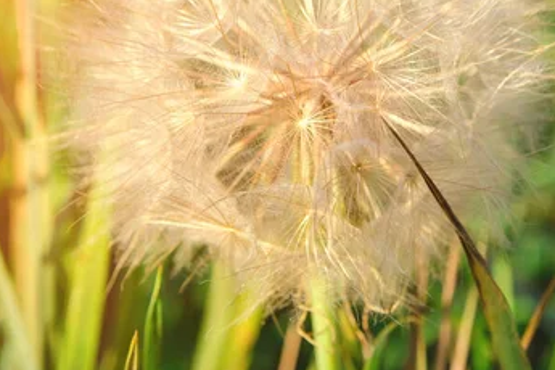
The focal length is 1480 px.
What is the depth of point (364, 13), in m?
0.253
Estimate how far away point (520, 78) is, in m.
0.256
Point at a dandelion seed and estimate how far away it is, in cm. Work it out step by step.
Position in the image: (308, 78)
Edge pixels: (71, 102), (539, 58)
Apparent size = sqrt((539 - 71)^2 + (102 - 58)^2) = 470 px
Actual size: about 8.2 cm
Depth = focal length * actual size / apparent size = 1480 * 8.2 / 470 = 25.8 cm
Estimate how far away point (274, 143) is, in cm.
25.0
